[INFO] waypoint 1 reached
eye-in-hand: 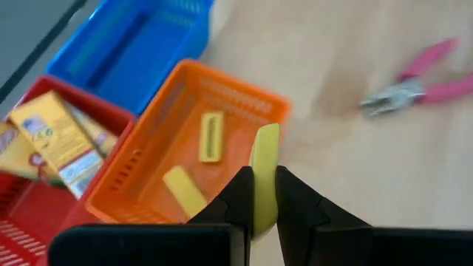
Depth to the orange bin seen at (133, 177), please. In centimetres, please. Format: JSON {"estimate_cm": 22.3}
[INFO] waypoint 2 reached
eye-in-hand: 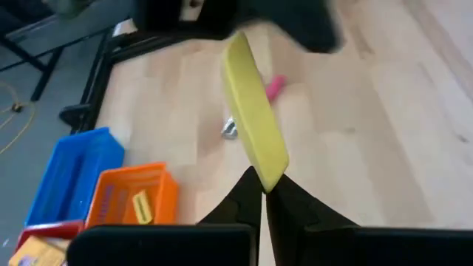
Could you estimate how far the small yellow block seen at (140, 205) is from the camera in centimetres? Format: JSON {"estimate_cm": 36.1}
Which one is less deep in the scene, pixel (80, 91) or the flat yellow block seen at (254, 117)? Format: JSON {"estimate": "flat yellow block seen at (254, 117)"}
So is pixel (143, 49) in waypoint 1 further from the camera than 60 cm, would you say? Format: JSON {"estimate": false}
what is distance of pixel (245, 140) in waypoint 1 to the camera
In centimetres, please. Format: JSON {"estimate_cm": 25.3}
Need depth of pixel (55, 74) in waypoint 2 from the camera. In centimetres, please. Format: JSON {"estimate_cm": 240.1}
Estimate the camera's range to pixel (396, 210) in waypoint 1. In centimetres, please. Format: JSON {"estimate_cm": 22.3}
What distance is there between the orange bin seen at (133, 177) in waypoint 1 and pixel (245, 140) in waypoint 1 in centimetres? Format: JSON {"estimate_cm": 11.6}
